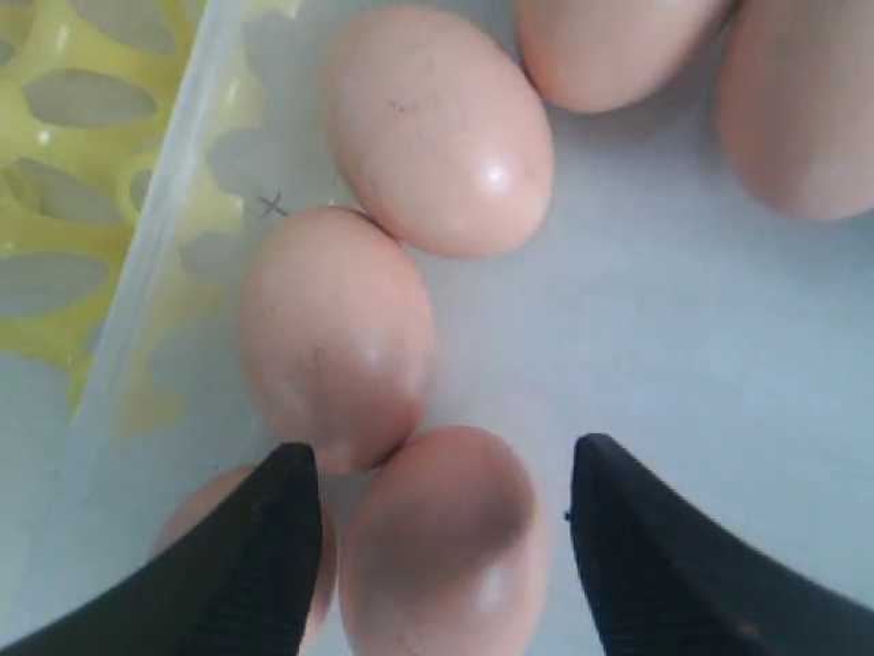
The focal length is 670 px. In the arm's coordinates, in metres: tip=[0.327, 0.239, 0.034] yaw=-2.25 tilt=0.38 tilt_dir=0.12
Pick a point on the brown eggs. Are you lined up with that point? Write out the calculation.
Brown eggs: pixel (443, 547)
Spot straight below the gripper: (460, 464)
Offset right in the image ≈ -0.001 m
Offset up in the image ≈ -0.013 m
Image right, in the arm's axes = (cos(yaw), sin(yaw)) = (cos(-2.25), sin(-2.25)) = (-0.628, -0.778)
Image up, in the arm's axes = (-sin(yaw), cos(yaw)) = (0.778, -0.628)
Move = offset right * image right + offset up * image up = -0.001 * (-0.628, -0.778) + (-0.013) * (0.778, -0.628) = (-0.009, 0.009) m
Goal = tip + move = (0.327, 0.239) + (-0.009, 0.009) = (0.318, 0.248) m
Distance to move = sqrt((-0.009)^2 + 0.009^2) = 0.013 m
Lined up (within 0.02 m)? 0.013 < 0.02, so yes
